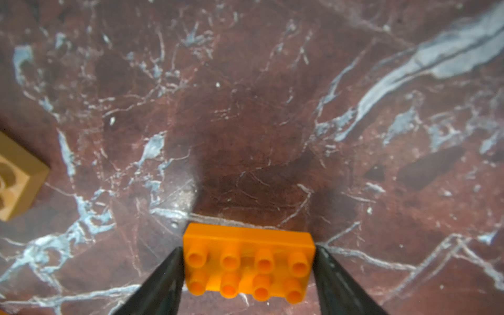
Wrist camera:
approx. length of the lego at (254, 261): 5.8 centimetres.
